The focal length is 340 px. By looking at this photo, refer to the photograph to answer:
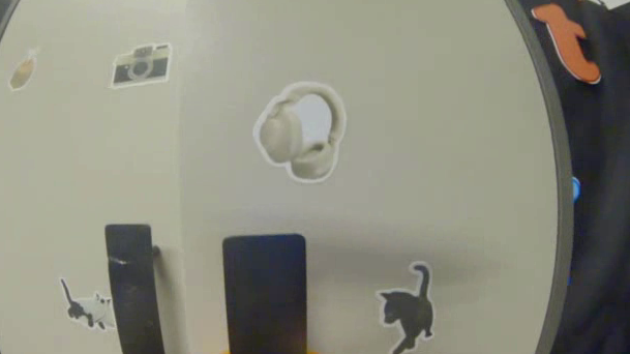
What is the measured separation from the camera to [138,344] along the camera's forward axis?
16.2cm

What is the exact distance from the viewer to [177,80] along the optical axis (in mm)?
218

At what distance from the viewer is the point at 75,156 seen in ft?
0.681

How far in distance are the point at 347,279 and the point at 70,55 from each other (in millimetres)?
308

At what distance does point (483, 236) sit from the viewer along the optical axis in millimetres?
200

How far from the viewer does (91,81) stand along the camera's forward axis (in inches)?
8.50

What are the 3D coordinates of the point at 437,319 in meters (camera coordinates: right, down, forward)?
(0.086, 0.104, 0.194)

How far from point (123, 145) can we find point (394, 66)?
0.654ft

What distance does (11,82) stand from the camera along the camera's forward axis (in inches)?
8.40

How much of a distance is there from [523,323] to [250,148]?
24.6 cm

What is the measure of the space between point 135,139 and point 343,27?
17.4cm

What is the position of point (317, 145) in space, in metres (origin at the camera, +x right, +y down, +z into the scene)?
(0.002, -0.022, 0.206)

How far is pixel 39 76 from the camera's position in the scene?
215 mm

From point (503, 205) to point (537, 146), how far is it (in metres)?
0.060

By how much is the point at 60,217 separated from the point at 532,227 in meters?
0.353

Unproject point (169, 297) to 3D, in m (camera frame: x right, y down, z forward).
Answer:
(-0.100, 0.093, 0.199)

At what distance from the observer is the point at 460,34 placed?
217mm

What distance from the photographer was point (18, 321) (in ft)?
0.615
